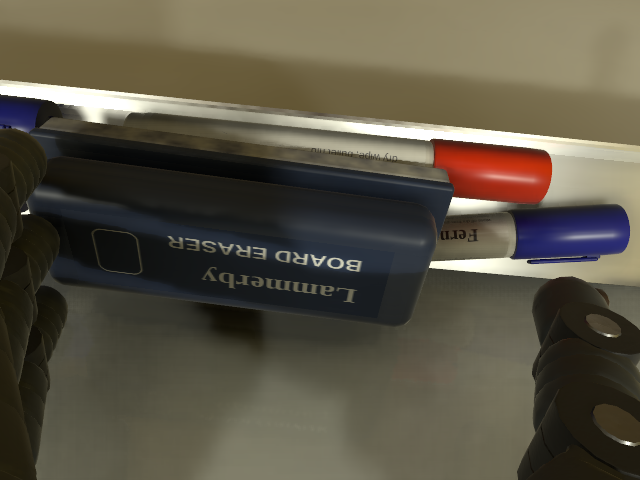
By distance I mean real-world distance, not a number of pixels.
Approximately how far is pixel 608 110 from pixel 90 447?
40.3cm

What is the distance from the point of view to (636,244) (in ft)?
0.637

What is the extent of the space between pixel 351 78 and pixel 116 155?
264mm

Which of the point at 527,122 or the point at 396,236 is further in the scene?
the point at 527,122

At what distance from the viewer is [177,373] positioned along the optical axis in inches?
6.08

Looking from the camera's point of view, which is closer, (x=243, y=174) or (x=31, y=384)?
(x=31, y=384)

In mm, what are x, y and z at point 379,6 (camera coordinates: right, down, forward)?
(65, -255, 528)

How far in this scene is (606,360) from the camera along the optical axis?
0.102 meters

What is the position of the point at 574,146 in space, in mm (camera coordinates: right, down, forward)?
(81, -30, 154)

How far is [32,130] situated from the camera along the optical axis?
13.7 centimetres

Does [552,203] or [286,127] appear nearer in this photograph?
[286,127]

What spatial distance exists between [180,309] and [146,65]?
9.62 inches

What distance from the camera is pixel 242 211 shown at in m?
0.128

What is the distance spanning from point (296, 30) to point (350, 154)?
33.3 cm

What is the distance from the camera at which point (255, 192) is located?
132 mm

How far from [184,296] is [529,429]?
0.377ft

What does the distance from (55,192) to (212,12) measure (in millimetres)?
388

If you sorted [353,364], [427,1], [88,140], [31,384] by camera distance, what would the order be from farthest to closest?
[427,1] > [353,364] > [88,140] > [31,384]

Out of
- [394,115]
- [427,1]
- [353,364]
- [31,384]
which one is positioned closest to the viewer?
[31,384]

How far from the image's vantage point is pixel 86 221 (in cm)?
13.1

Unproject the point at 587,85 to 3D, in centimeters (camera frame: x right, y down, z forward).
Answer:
(22.6, -13.0, 40.8)

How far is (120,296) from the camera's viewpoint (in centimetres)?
17.6

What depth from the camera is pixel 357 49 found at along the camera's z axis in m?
0.419
